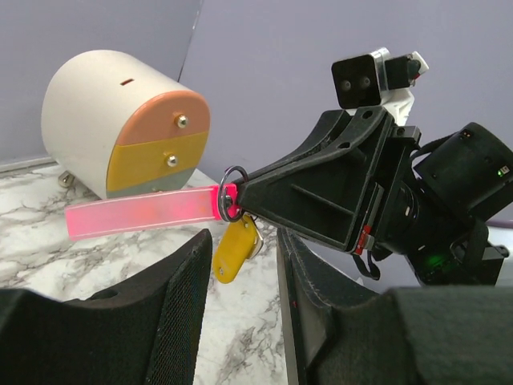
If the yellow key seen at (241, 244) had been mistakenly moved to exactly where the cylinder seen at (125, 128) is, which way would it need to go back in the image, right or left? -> Right.
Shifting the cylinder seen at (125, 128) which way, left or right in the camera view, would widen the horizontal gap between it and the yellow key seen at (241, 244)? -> Left.
